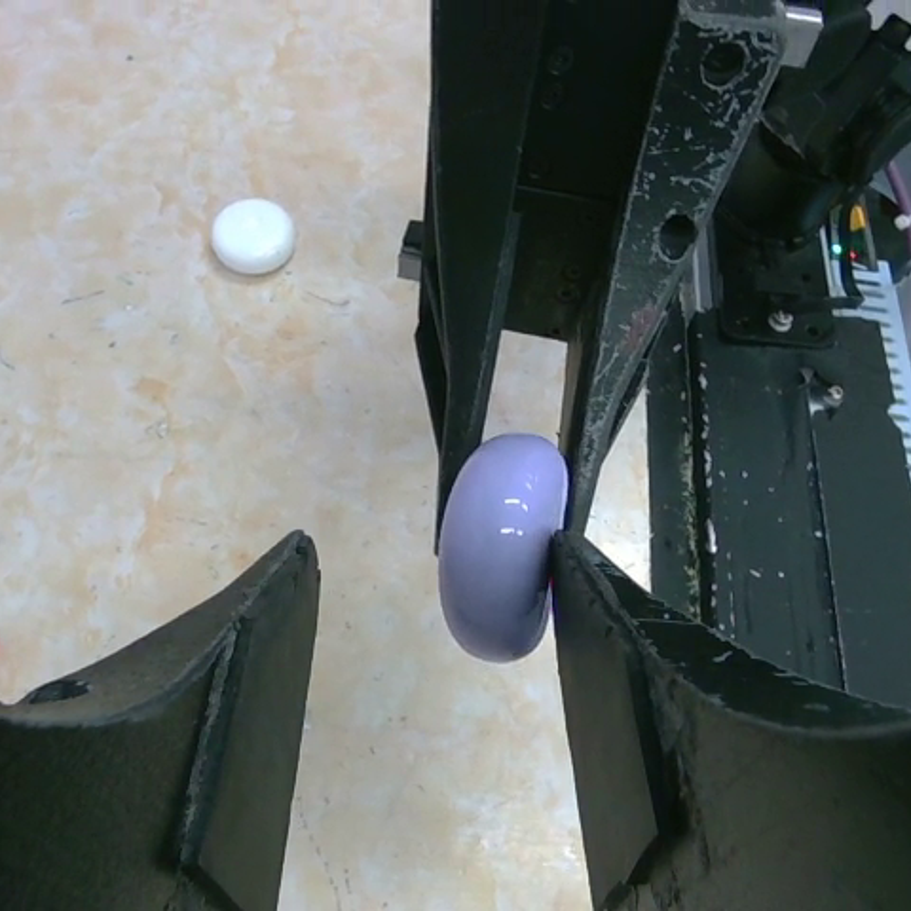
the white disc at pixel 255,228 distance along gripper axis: 297 mm.
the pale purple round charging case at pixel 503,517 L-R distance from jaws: 13 mm to the right.
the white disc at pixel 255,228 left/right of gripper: Left.
